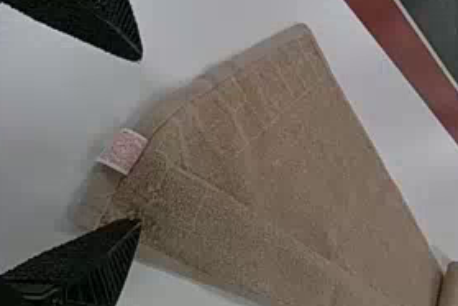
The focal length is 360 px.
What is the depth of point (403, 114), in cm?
54.7
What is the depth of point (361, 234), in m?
0.392
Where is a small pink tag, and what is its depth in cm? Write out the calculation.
Position in the image: (122, 155)
Endpoints: (111, 168), (135, 132)
Apparent span = √((135 − 111)² + (168 − 132)²) = 43 px
Real span ≈ 2.9 cm
Depth = focal length × real span / apparent span = 360 × 2.9 / 43 = 24.3 cm
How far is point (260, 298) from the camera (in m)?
0.281
